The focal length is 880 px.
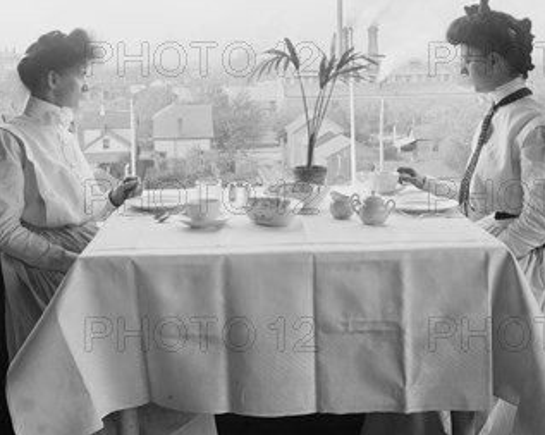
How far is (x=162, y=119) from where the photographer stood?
11.4ft

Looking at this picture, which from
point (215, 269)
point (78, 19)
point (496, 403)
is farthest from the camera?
point (78, 19)

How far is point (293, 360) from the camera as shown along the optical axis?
2.06 metres

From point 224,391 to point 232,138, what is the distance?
1569mm

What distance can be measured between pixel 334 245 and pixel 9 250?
2.98 ft

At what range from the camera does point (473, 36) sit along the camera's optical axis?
8.87 ft

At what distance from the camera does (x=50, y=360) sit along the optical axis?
2.03m

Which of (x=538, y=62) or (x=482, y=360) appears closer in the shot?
(x=482, y=360)

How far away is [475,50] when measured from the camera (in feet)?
8.90

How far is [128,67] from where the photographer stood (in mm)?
3430

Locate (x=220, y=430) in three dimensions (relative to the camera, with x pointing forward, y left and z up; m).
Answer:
(3.14, 0.18, -0.75)

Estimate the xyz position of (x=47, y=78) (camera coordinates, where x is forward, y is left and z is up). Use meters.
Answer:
(2.58, 0.67, 0.41)

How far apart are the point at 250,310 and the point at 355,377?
0.30 m

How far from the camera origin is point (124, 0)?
3411mm

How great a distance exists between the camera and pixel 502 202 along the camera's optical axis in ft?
8.65

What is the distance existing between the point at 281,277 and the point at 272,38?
63.8 inches

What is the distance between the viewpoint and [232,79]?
11.4 ft

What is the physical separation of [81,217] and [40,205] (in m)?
0.15

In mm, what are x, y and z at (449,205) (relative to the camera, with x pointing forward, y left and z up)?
(2649, -528, 37)

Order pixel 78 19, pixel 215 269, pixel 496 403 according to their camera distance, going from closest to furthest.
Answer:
1. pixel 215 269
2. pixel 496 403
3. pixel 78 19

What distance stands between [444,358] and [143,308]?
0.72 m

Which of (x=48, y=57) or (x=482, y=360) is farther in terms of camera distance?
(x=48, y=57)
